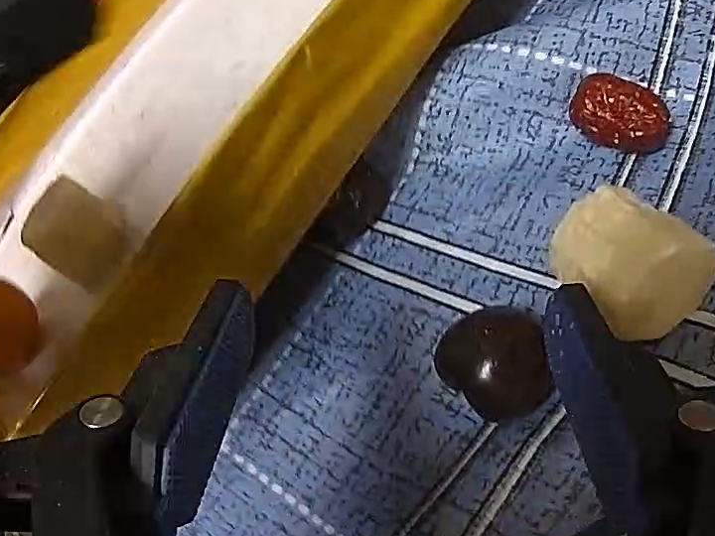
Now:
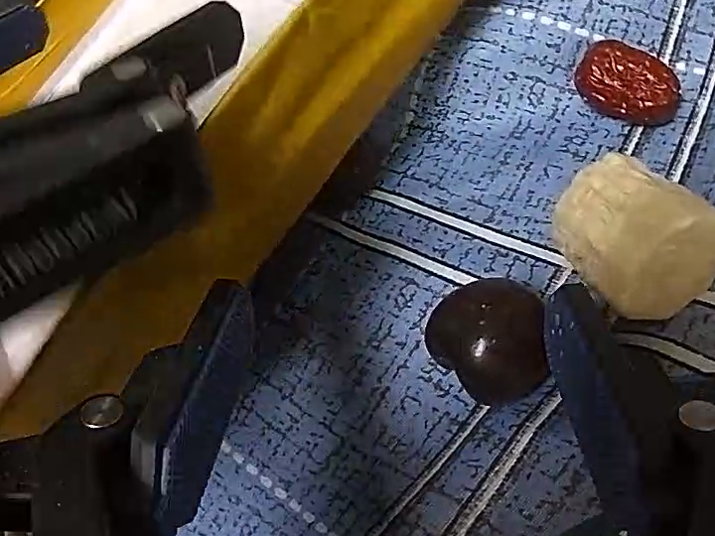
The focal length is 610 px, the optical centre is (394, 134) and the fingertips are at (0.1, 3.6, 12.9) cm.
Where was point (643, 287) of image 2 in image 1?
[634, 312]
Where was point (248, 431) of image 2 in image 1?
[273, 453]
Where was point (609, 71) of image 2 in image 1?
[601, 104]
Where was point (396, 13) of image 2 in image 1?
[385, 48]
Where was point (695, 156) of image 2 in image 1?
[685, 181]
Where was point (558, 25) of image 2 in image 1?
[552, 60]
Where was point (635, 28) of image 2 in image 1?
[625, 59]
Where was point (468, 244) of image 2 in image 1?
[474, 274]
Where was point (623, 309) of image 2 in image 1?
[616, 331]
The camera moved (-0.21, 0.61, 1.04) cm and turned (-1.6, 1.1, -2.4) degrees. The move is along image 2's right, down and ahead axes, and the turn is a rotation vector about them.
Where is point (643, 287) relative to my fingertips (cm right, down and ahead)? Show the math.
In image 1: (634, 312)
Lens distortion: significant, but it mostly cancels in the depth
Corrected for the turn = (634, 312) rotated by (1.6, -1.1, 2.4) degrees = (612, 302)
Disparity in x = 612 - 643 = -31 px
Pixels from centre = 612 - 394 = 218 px
Depth = (focal length · move right - pixels from centre · move ahead) / disparity = (610 · (-0.21) - 218 · 1.04) / (-31) = (-128.1 - 226.72) / (-31) = -354.82 / (-31) = 11.4 cm
Right of the camera ≈ 5.1 cm
Down from the camera ≈ 3.1 cm
Offset = (right, down, depth) - fingertips = (5.1, 3.1, 11.4) - (0.1, 3.6, 12.9) = (5.0, -0.5, -1.5) cm
Is that point where the fingertips would close? maybe
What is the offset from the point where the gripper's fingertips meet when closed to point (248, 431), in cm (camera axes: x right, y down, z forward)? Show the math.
In image 1: (273, 453)
Lens distortion: too large to triangulate
Depth by eye ≈ 14.2 cm
Right of the camera ≈ -3.8 cm
Down from the camera ≈ 7.7 cm
Offset = (right, down, depth) - fingertips = (-3.8, 7.7, 14.2) - (0.1, 3.6, 12.9) = (-3.9, 4.1, 1.3) cm
Is that point where the fingertips would close? no
